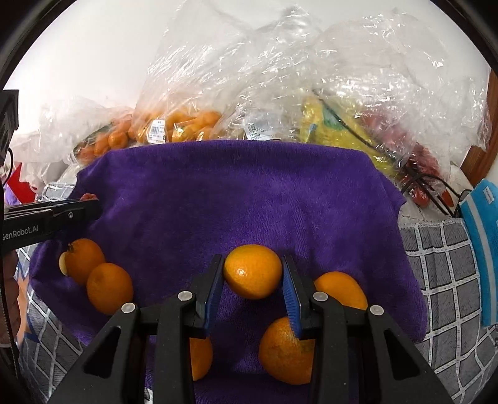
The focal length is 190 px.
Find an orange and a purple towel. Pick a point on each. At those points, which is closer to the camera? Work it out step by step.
Orange: pixel (253, 268), depth ~ 10.2 cm
Purple towel: pixel (179, 205), depth ~ 17.6 cm
Compare the depths: 10.2 < 17.6
Closer: orange
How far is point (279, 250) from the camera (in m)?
0.140
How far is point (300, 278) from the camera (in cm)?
8.9
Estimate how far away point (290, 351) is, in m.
0.073
